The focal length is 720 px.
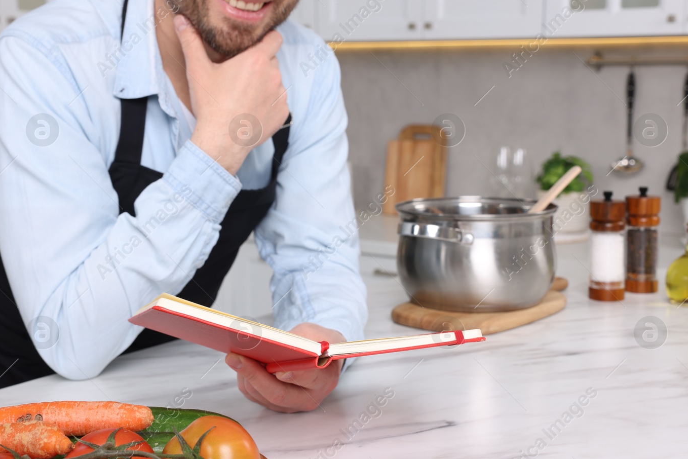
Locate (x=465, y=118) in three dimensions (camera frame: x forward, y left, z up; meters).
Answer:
(2.72, -0.46, 0.42)

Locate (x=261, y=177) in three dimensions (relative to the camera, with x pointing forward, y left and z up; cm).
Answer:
(118, 13, 8)

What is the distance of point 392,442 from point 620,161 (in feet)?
6.40

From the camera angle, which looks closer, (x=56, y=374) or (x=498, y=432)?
(x=498, y=432)

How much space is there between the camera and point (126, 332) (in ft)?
3.10

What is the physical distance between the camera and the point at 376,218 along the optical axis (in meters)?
2.76

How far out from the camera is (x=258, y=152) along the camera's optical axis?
1.15 meters

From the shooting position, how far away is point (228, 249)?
1.17m

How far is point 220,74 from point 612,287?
2.74ft

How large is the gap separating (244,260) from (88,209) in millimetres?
1547

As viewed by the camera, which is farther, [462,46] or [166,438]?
[462,46]

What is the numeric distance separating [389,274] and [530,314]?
3.31 ft

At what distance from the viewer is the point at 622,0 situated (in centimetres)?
207

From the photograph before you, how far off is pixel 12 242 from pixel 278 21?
512 mm

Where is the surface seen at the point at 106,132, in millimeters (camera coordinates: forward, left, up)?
(1020, 334, 136)

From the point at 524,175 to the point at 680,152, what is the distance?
0.51 meters

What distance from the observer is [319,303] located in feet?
3.41

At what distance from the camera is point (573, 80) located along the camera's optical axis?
8.25 ft

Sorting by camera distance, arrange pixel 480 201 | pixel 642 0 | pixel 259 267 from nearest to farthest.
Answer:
pixel 480 201 < pixel 642 0 < pixel 259 267

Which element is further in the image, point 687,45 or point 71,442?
point 687,45

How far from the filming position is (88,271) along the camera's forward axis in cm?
90

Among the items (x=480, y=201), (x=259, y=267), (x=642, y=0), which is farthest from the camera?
(x=259, y=267)

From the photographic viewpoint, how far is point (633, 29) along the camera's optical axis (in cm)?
206
